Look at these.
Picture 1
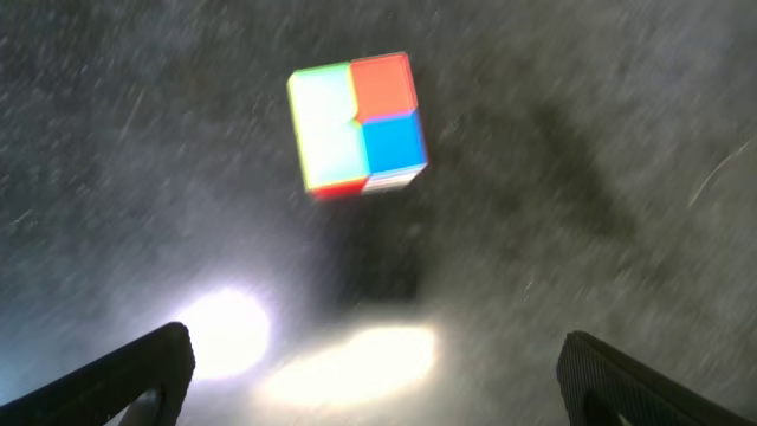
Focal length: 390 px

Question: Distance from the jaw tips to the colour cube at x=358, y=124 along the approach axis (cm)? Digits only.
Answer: 8.8

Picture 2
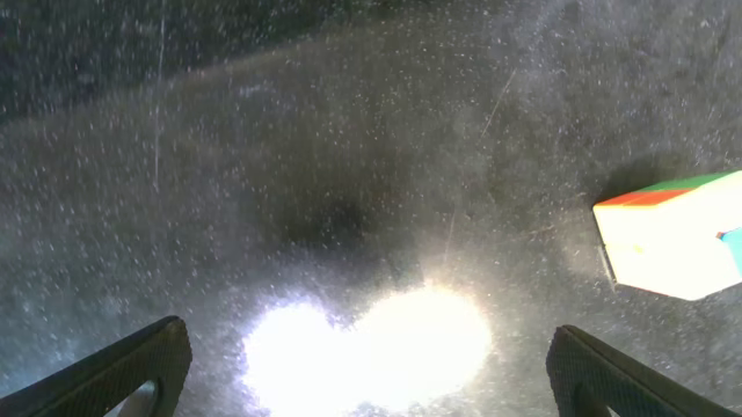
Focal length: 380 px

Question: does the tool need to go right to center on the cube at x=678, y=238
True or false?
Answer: true

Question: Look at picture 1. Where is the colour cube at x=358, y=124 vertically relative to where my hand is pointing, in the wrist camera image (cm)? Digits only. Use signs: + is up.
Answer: 3.1

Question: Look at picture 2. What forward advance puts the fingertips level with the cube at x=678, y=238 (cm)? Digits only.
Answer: 8.5

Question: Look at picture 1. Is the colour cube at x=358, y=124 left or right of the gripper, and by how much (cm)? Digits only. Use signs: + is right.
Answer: -0.9

